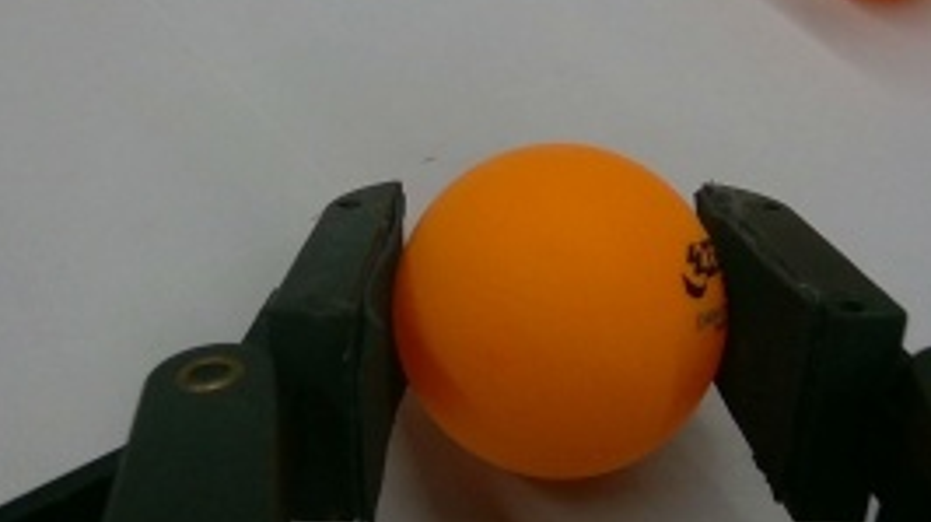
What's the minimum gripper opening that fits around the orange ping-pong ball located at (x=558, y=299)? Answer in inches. 1.3 inches
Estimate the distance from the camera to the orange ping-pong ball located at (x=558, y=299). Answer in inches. 2.7 inches
